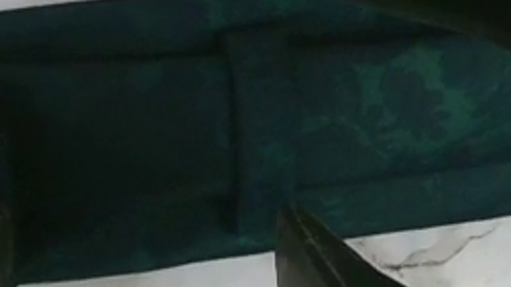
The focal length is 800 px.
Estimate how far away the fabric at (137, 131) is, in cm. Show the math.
True size ≈ 6.2 cm
Endpoints: (112, 0), (163, 266)
Apparent size = √((163 − 112)² + (266 − 0)²) = 271 px
Distance = focal length × true size / apparent size = 800 × 6.2 / 271 = 18.3 cm
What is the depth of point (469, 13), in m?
0.11
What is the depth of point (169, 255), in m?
0.18
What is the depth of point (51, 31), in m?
0.17
